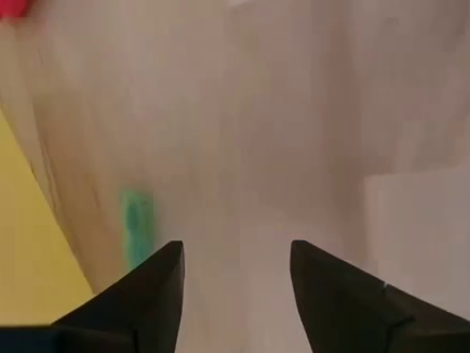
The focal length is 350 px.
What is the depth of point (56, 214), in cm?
16.7
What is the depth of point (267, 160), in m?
0.154
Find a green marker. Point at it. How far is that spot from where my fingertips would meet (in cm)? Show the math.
Where the fingertips would meet: pixel (240, 259), depth ≈ 11.0 cm
Green marker: pixel (137, 224), depth ≈ 16.5 cm
Ahead = object depth − fingertip depth = 16.5 − 11.0 = 5.5 cm
Right of the fingertips ≈ -4.3 cm
Down from the fingertips ≈ -0.7 cm
Distance = √(ahead² + right² + down²) = √(5.5² + (-4.3)² + (-0.7)²) = 7.0 cm
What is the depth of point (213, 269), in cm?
16.7
